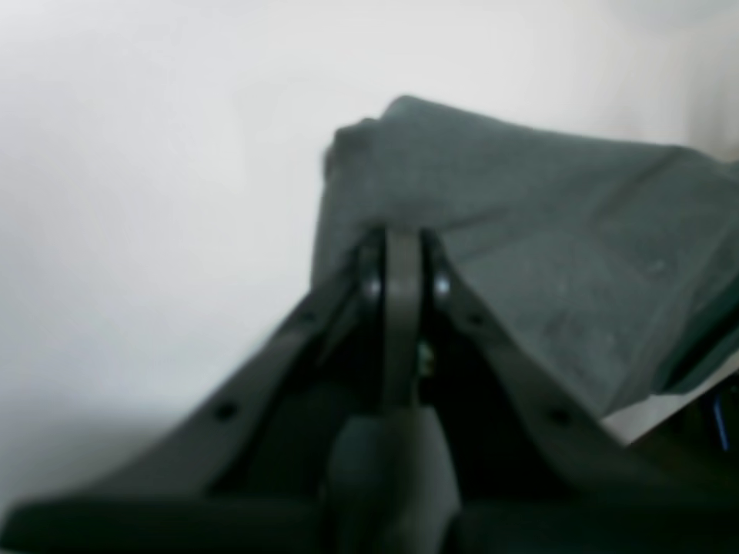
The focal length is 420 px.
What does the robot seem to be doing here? It seems to be handling a piece of cloth, perhaps to fold it or pick it up.
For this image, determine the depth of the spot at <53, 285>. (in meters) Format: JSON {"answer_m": 0.075}
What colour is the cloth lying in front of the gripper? The cloth is a dark grey with a slightly greenish tint.
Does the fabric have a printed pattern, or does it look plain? It looks plain, with only some soft folds and creases showing.
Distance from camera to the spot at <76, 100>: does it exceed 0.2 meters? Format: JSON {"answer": false}
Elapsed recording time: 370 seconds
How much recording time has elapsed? 370 seconds
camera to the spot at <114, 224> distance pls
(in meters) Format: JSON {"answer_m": 0.078}
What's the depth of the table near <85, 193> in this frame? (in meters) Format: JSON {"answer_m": 0.075}
